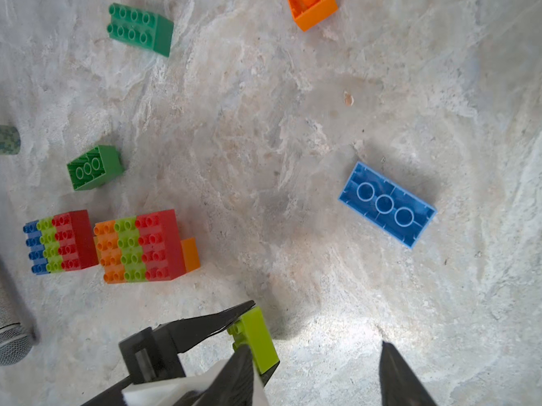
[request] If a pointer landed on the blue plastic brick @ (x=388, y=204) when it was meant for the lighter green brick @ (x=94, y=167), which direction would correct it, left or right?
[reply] Left
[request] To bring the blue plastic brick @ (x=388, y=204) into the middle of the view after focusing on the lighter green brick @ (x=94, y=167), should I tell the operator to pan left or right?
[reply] Right
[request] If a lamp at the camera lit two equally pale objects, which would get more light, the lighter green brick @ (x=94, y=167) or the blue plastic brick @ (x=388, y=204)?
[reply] The blue plastic brick
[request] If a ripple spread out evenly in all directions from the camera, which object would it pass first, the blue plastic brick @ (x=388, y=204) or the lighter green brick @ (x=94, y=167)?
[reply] The blue plastic brick
